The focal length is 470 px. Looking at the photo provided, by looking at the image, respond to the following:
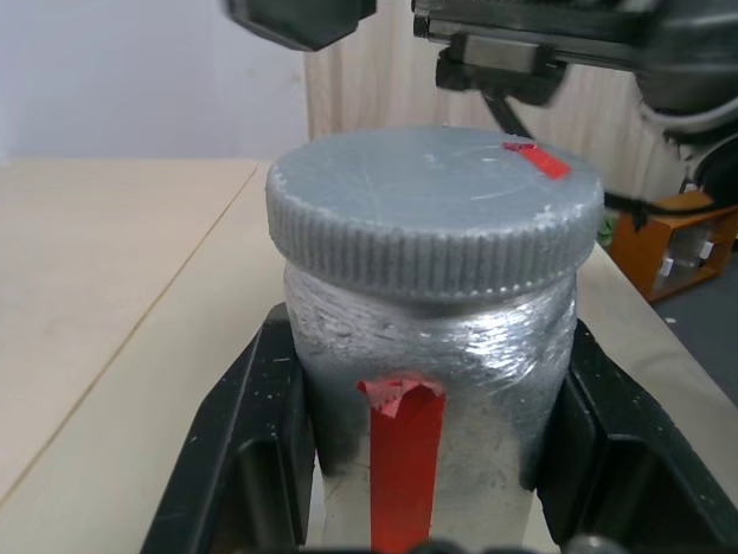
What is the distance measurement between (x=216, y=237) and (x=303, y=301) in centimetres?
36.8

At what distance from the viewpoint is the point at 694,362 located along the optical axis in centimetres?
27.2

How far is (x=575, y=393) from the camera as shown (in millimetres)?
65

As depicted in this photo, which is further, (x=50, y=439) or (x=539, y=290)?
(x=50, y=439)

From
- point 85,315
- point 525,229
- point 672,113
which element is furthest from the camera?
point 85,315

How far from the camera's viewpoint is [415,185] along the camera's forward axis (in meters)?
0.06

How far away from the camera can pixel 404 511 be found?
0.228 feet

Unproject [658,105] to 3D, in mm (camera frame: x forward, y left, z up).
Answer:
(202, -126, 75)

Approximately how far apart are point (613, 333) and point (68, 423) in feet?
1.04

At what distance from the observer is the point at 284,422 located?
6.1 centimetres

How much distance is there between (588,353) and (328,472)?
0.05 meters

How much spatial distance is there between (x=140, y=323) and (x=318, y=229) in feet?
0.93

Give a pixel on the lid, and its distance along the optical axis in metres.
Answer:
[436, 211], 0.055 metres

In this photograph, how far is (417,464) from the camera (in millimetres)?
64

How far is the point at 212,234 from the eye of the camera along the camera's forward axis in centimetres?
41.2

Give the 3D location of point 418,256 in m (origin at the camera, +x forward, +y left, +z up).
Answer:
(0.052, -0.006, 0.002)

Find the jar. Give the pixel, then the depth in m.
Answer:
[429, 371], 0.058 m

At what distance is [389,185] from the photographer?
0.06 meters

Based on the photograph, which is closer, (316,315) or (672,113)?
(316,315)
